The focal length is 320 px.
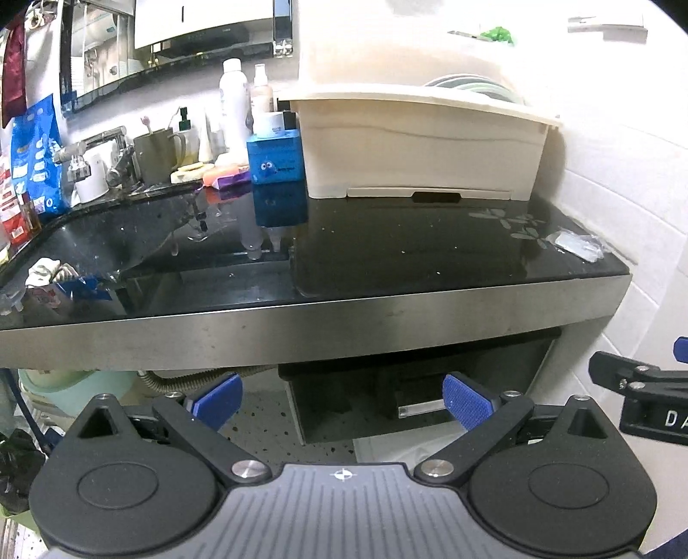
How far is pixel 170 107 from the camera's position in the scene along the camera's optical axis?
564 millimetres

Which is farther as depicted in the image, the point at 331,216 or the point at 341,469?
the point at 331,216

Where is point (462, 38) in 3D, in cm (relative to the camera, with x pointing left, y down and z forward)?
(-21.7, -47.7, 42.2)

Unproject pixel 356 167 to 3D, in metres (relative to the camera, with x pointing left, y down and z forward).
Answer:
(-0.016, -0.179, 0.424)

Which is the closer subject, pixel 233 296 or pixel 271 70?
pixel 233 296

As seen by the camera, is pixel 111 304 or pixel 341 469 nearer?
pixel 341 469

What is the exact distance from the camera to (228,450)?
0.215 feet

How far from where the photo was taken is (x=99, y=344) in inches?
10.06

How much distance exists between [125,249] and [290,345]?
0.916 feet

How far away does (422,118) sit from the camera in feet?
1.24

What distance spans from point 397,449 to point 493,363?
307mm

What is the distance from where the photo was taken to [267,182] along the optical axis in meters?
0.51

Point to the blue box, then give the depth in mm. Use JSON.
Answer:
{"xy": [277, 157], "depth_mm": 490}

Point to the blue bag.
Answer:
(37, 155)

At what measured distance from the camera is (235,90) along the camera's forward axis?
53.2cm

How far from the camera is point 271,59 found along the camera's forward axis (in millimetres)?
552

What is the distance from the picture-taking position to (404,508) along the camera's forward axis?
4.9 centimetres

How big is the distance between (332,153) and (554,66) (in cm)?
46.0

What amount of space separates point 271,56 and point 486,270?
629 millimetres
